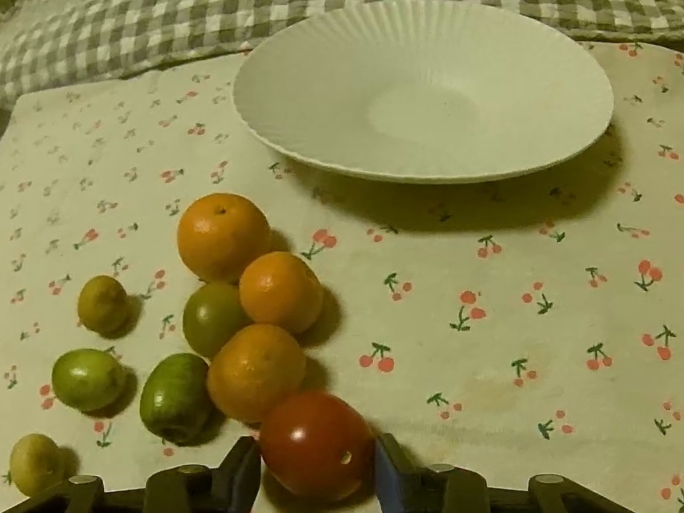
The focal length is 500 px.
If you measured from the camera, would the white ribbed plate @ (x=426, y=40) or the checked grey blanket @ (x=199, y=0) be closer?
the white ribbed plate
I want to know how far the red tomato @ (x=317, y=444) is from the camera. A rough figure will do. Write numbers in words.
six inches
